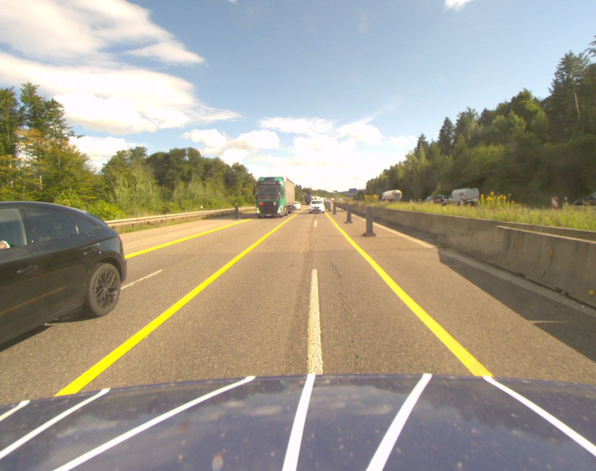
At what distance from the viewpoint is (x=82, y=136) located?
7978cm

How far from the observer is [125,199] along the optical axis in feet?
172

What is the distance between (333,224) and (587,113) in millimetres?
82612

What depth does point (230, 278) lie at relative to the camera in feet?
25.5

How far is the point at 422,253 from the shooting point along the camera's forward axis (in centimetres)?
1002

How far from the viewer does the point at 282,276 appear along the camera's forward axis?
7732 millimetres

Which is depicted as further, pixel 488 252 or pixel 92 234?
pixel 488 252

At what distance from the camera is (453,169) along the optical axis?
60666 millimetres

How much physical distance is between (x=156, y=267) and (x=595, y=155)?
4170 cm

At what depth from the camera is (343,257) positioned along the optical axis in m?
9.70

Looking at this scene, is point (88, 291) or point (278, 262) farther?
point (278, 262)

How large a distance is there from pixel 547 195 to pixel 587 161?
236 inches

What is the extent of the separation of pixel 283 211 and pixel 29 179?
42.5 meters

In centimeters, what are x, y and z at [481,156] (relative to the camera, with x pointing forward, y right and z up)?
(5606, 3151, 1352)

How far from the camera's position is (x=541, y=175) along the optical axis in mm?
39415

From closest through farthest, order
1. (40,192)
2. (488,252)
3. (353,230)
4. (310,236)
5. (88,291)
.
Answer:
(88,291) → (488,252) → (310,236) → (353,230) → (40,192)

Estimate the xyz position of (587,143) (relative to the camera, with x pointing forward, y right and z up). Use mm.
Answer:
(34452, 31046, 9784)

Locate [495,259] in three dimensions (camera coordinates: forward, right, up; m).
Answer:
(7.39, 4.36, -0.52)

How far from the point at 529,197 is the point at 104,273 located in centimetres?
4937

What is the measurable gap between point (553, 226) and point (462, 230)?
11.3 feet

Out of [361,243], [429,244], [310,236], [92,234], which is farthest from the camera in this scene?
[310,236]

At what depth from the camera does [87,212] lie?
3127cm

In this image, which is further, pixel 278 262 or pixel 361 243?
pixel 361 243
